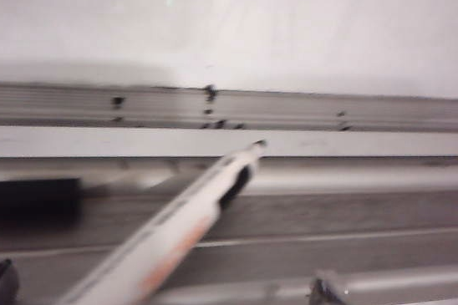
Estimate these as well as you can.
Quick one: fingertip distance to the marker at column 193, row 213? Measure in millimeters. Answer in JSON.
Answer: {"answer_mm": 27}
